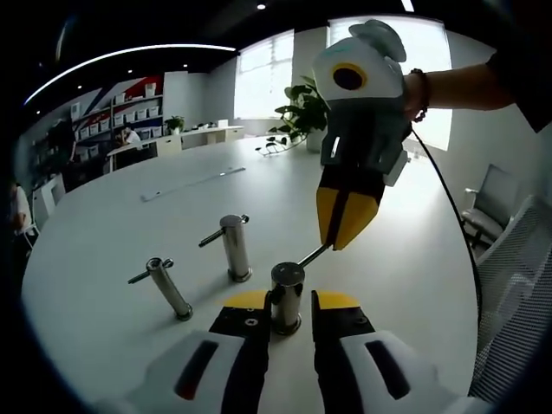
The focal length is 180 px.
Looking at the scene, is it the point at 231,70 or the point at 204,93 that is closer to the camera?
the point at 231,70

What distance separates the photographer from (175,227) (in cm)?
25.0

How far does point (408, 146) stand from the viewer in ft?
5.628

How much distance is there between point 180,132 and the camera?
2.847m

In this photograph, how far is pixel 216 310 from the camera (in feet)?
0.452

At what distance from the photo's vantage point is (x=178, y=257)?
194 millimetres

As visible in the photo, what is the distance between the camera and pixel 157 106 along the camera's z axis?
358.0 centimetres

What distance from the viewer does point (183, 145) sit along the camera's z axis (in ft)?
12.555

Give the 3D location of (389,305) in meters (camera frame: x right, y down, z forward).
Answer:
(0.108, 0.095, 0.133)

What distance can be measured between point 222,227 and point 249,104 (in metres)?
4.107

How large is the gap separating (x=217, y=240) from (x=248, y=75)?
4.297 meters

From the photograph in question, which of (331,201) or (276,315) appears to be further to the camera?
(331,201)

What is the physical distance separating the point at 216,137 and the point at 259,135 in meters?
0.892

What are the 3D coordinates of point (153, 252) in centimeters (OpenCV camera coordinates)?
(-16.1, 5.8, 19.6)

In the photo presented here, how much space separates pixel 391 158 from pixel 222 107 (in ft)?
16.513

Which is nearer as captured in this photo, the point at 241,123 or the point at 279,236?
the point at 279,236

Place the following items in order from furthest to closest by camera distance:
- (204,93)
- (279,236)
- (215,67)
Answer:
(204,93) → (215,67) → (279,236)

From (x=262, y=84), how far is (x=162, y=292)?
3.955 metres

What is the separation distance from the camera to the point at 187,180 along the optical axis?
437mm

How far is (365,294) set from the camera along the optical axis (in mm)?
151

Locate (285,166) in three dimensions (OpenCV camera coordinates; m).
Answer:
(0.028, -0.122, 0.547)

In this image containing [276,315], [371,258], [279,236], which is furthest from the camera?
[279,236]

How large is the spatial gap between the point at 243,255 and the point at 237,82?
461.0cm
